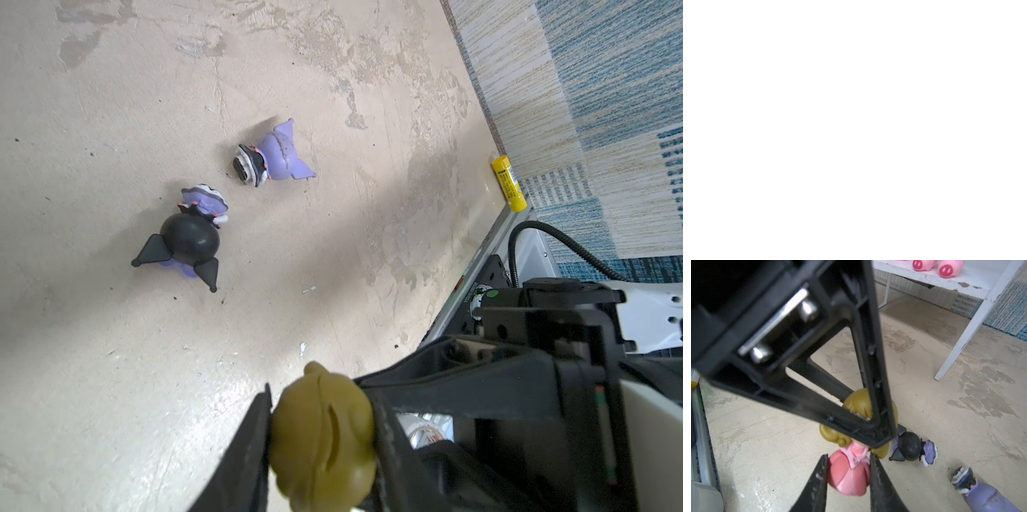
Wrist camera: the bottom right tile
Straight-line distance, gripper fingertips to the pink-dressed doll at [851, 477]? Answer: Around 0.015 m
